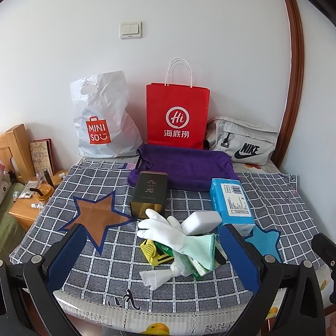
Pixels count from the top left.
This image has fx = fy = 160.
Q: Check whether the distance from the camera to the checked cloth at <110, 261> exceeds 600 mm. Return a boolean.
A: False
Q: Does the gap between the lens and the surface at <24, 168> exceed 280 mm? Return a boolean.
A: True
Q: Which one is closer up, the surface at <64, 61> or the blue tissue pack at <231, 204>?
A: The blue tissue pack at <231, 204>
Q: For this photo, is the surface at <241, 241> or the surface at <44, 106> closer to the camera?
A: The surface at <241, 241>
